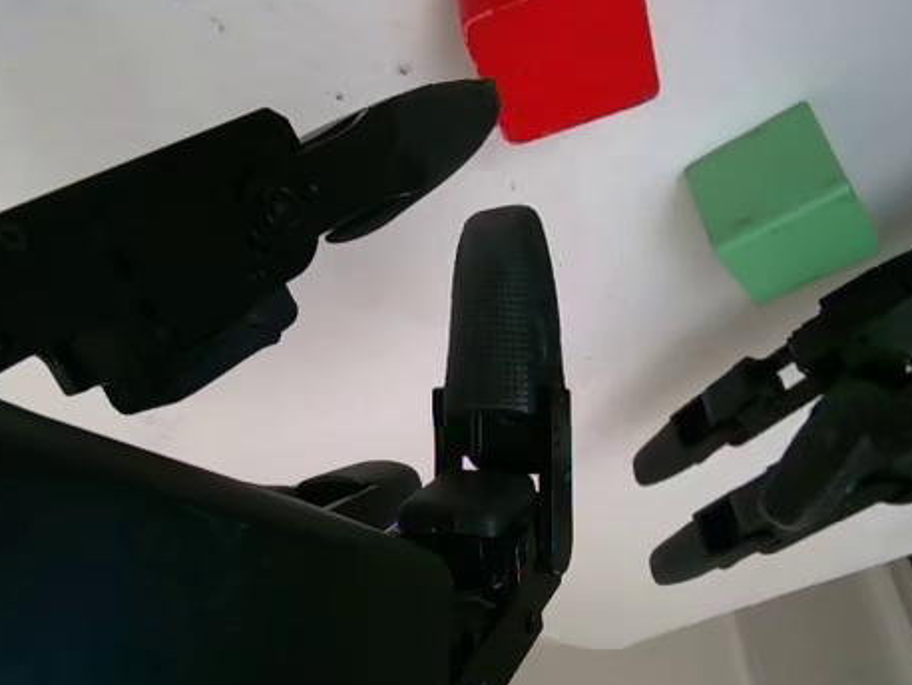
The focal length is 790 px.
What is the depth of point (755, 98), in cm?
28.5
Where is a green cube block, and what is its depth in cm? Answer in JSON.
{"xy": [787, 222], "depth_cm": 27.7}
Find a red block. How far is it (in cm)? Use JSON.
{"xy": [552, 4], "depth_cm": 19.9}
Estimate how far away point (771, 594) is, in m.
0.766
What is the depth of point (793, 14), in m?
0.258
